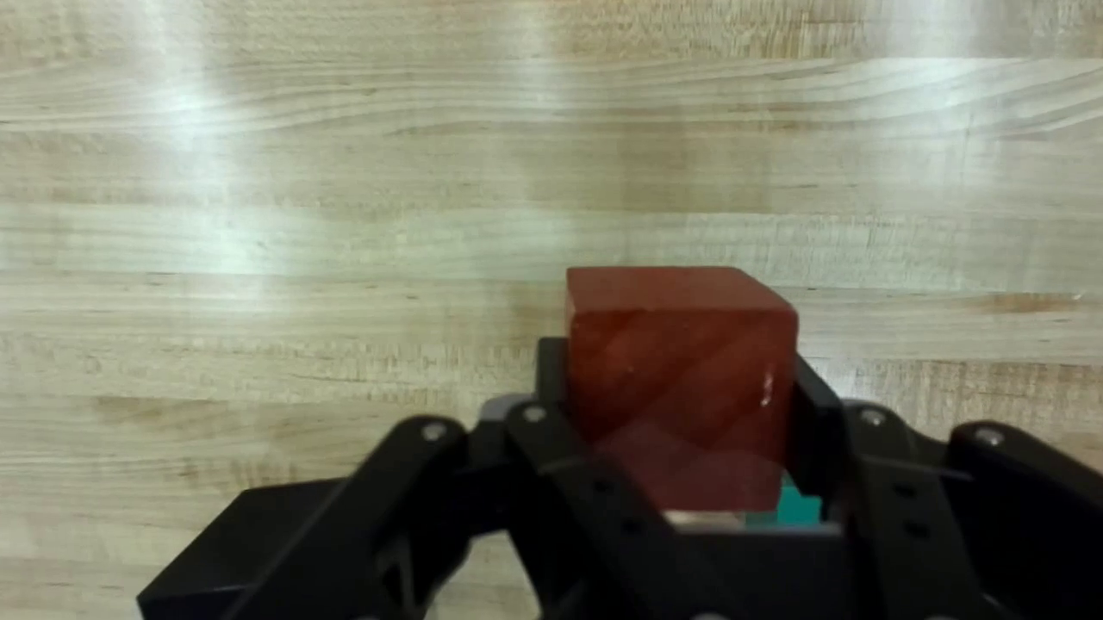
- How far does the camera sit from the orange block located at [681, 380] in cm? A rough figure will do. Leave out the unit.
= 14
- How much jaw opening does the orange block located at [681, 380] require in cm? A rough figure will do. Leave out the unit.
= 5
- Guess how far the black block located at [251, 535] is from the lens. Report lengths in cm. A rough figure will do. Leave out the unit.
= 22
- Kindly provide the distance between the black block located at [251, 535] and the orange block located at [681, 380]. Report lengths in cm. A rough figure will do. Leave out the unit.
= 17
